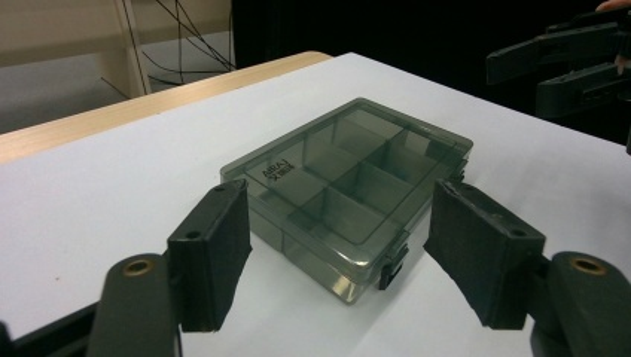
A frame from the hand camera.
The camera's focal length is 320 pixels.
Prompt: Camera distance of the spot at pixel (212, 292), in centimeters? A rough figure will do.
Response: roughly 7 cm

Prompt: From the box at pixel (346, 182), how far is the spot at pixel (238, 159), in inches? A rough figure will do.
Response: roughly 4 in

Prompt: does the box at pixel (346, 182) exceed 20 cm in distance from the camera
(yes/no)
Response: yes

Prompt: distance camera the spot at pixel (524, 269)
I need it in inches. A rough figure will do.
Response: roughly 3 in

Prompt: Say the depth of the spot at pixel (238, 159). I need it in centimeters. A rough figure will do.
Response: roughly 26 cm

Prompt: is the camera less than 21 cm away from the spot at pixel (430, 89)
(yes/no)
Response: no

